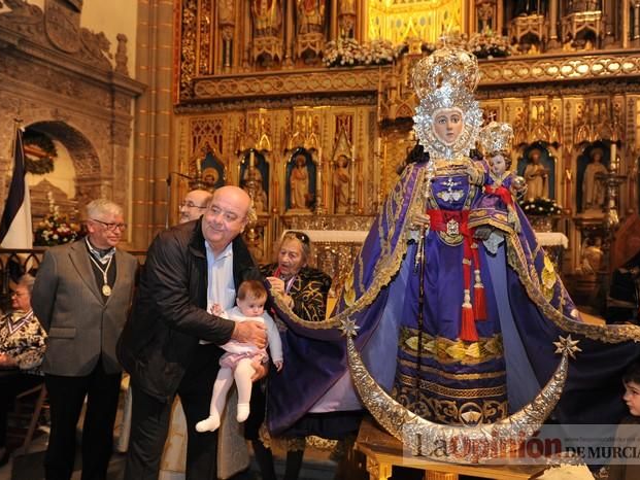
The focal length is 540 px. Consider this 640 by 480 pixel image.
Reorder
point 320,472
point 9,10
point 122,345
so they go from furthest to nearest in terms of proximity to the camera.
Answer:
1. point 9,10
2. point 320,472
3. point 122,345

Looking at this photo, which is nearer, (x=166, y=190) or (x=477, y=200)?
(x=477, y=200)

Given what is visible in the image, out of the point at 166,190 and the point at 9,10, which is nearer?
the point at 9,10

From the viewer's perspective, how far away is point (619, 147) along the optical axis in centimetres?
1044

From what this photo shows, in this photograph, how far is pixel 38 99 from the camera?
9.44 meters

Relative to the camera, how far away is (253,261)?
10.5ft

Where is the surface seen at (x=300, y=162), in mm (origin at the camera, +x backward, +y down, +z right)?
(-11823, -1699, -429)

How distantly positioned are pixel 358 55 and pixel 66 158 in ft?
20.9

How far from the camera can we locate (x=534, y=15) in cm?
1114

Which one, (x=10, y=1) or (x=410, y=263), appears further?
(x=10, y=1)

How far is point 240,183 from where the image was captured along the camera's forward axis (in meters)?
12.1

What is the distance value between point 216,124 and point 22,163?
512 cm

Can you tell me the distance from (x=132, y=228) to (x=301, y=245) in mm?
8827

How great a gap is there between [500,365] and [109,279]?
2577mm

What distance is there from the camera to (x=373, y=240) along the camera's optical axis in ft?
11.4

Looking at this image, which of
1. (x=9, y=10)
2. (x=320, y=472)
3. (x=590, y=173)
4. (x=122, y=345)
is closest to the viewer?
(x=122, y=345)

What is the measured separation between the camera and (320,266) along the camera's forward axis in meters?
8.90

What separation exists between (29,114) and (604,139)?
10448mm

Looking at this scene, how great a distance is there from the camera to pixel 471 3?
11609 millimetres

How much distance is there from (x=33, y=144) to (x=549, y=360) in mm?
10053

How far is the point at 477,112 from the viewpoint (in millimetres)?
3405

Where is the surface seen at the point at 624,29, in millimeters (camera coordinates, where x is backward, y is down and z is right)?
(-10535, -4060, 5856)

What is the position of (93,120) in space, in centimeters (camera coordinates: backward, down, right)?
(-1081, -241, -456)
